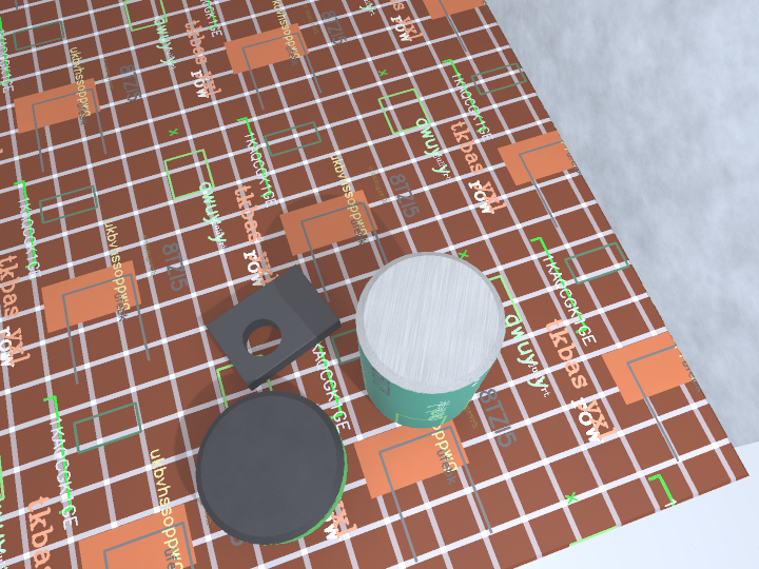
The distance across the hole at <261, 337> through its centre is 1 in.
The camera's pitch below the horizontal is 68 deg.
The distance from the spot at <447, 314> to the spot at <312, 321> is 5 in.
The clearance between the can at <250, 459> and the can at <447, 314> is 1 in.
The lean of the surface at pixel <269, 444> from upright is 90 deg.
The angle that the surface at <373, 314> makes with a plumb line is 90 deg.
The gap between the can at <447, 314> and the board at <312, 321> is 1 in.
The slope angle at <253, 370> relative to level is 0 deg.
